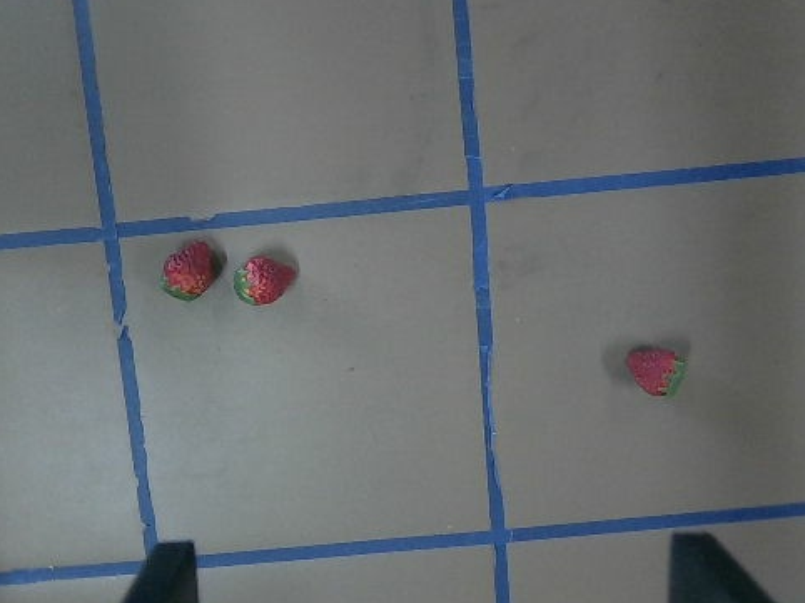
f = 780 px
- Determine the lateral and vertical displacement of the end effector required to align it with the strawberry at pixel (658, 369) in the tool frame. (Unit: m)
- right: 0.170 m, down: 0.037 m
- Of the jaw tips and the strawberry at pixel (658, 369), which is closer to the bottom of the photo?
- the jaw tips
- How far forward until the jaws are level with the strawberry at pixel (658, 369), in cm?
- about 33.8 cm
